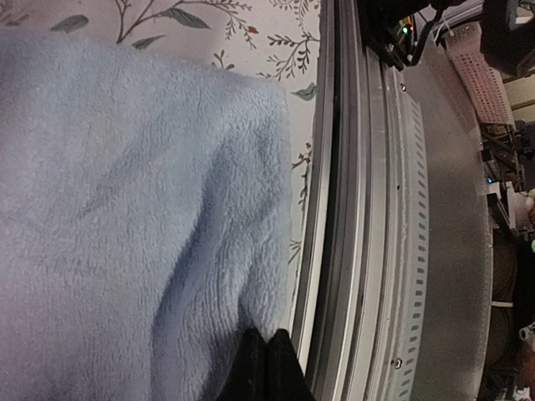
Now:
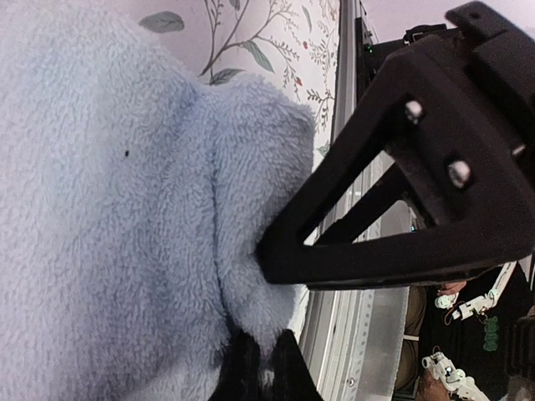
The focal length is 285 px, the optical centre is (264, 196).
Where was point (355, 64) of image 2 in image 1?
[354, 5]
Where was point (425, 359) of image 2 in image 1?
[523, 330]
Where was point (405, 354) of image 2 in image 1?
[498, 324]
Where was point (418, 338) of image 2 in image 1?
[512, 304]
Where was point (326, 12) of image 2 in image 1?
out of view
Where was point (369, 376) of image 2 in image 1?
[435, 354]
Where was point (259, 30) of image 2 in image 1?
out of view
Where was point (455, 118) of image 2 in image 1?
moved
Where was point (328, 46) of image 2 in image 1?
out of view
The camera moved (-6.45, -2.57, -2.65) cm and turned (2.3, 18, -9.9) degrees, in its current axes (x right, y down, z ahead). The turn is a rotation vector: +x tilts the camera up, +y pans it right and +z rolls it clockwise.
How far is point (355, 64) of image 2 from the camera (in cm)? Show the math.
Match in image 1: (354, 5)
Lens distortion: too large to triangulate
Depth by eye ≈ 31.8 cm
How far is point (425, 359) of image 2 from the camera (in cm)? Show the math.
Match in image 1: (523, 330)
Lens distortion: too large to triangulate
Depth by eye ≈ 76.9 cm
